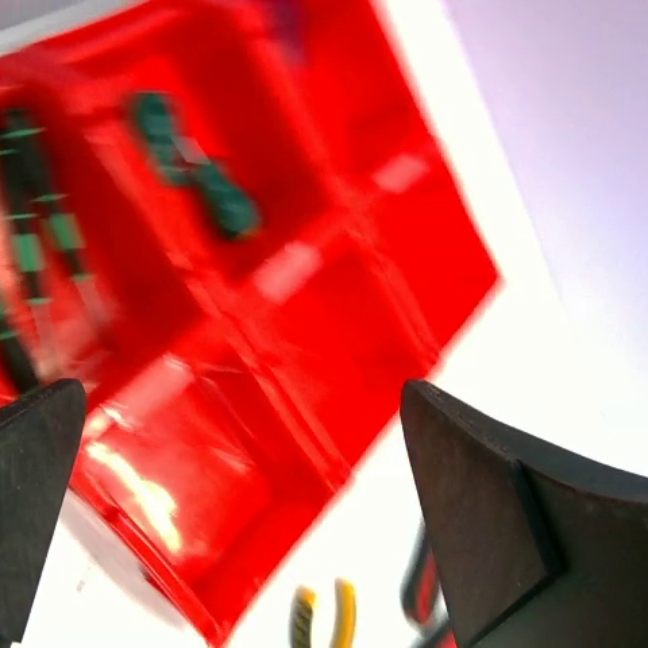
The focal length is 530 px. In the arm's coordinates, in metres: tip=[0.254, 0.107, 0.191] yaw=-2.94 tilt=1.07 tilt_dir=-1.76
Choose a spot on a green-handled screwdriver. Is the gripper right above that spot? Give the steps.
Green-handled screwdriver: at (24, 242)
Going straight down, the gripper lands at: (60, 377)
Gap right in the image ≈ -0.024 m
Gap up in the image ≈ 0.076 m
Image right, in the arm's axes = (cos(yaw), sin(yaw)) = (cos(-2.94), sin(-2.94)) = (-0.980, -0.200)
Image up, in the arm's axes = (-sin(yaw), cos(yaw)) = (0.200, -0.980)
Move = gap right × image right + gap up × image up = -0.024 × (-0.980, -0.200) + 0.076 × (0.200, -0.980) = (0.039, -0.070) m
New position = tip + move = (0.254, 0.107) + (0.039, -0.070) = (0.293, 0.037) m
Length of the move = √(0.039² + (-0.070)²) = 0.080 m
Lined up (within 0.02 m)? 0.080 ≥ 0.02, so no
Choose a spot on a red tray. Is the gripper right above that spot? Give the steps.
Red tray: at (253, 370)
Going straight down, the gripper lands at: (60, 377)
Gap right in the image ≈ 0.089 m
Gap up in the image ≈ 0.004 m
Image right, in the arm's axes = (cos(yaw), sin(yaw)) = (cos(-2.94), sin(-2.94)) = (-0.980, -0.200)
Image up, in the arm's axes = (-sin(yaw), cos(yaw)) = (0.200, -0.980)
Move = gap right × image right + gap up × image up = 0.089 × (-0.980, -0.200) + 0.004 × (0.200, -0.980) = (-0.086, -0.022) m
New position = tip + move = (0.254, 0.107) + (-0.086, -0.022) = (0.168, 0.085) m
Length of the move = √((-0.086)² + (-0.022)²) = 0.089 m
Lined up (within 0.02 m)? 0.089 ≥ 0.02, so no
